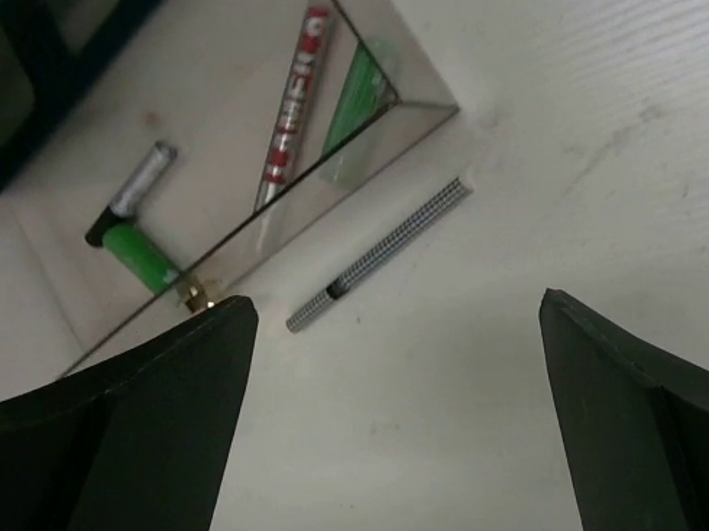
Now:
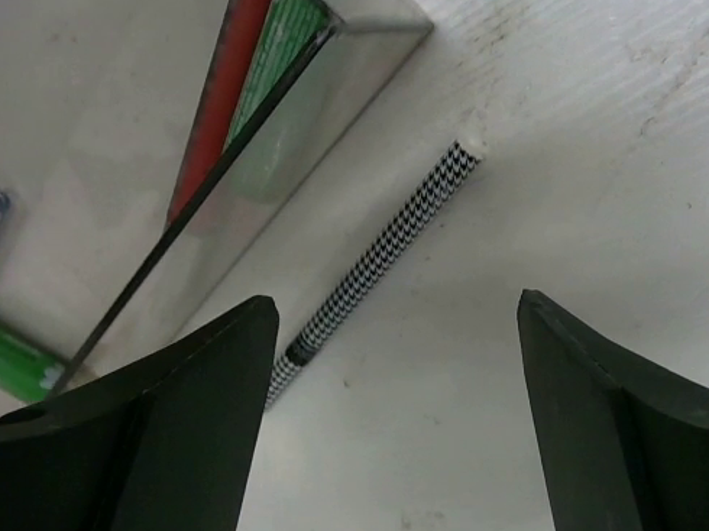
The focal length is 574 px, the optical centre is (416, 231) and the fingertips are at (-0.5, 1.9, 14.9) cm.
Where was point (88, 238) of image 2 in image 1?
[220, 189]
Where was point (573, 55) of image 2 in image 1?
[533, 142]
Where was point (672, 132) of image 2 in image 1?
[580, 198]
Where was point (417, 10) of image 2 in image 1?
[451, 99]
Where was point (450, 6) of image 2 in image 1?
[471, 100]
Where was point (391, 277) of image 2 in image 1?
[403, 252]
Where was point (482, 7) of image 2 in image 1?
[489, 105]
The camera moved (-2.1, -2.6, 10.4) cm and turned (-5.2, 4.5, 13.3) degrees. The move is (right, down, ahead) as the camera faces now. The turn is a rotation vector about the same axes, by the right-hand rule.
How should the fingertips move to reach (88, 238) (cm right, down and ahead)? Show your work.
Match in image 1: (220, 189)
Lens distortion: small
With the camera's turn undone = (220, 189) rotated by (5.2, -4.5, -13.3) degrees = (156, 188)
Disparity in x = 156 - 88 = 68 px
Pixels from centre = 156 - 416 = -260 px
Depth = (focal length · move right - pixels from centre · move ahead) / disparity = (574 · (-2.1) - (-260) · 10.4) / 68 = (-1205.4 - (-2704)) / 68 = 1498.6 / 68 = 22.0 cm
Right of the camera = (x - centre x) · depth / focal length = (88 - 416) · 22.0 / 574 = -12.6 cm
Down from the camera = (y - centre y) · depth / focal length = (238 - 231) · 22.0 / 574 = 0.3 cm
Offset = (right, down, depth) - fingertips = (-12.6, 0.3, 22.0) - (-0.5, 1.9, 14.9) = (-12.1, -1.6, 7.1) cm
Between the fingers? no
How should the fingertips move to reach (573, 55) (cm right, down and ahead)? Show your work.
Match in image 1: (533, 142)
Lens distortion: small
With the camera's turn undone = (533, 142) rotated by (5.2, -4.5, -13.3) degrees = (459, 70)
Disparity in x = 459 - 573 = -114 px
Pixels from centre = 459 - 416 = 43 px
Depth = (focal length · move right - pixels from centre · move ahead) / disparity = (574 · (-2.1) - 43 · 10.4) / (-114) = (-1205.4 - 447.2) / (-114) = -1652.6 / (-114) = 14.5 cm
Right of the camera = (x - centre x) · depth / focal length = (573 - 416) · 14.5 / 574 = 4.0 cm
Down from the camera = (y - centre y) · depth / focal length = (55 - 231) · 14.5 / 574 = -4.4 cm
Offset = (right, down, depth) - fingertips = (4.0, -4.4, 14.5) - (-0.5, 1.9, 14.9) = (4.5, -6.3, -0.4) cm
Between the fingers? no
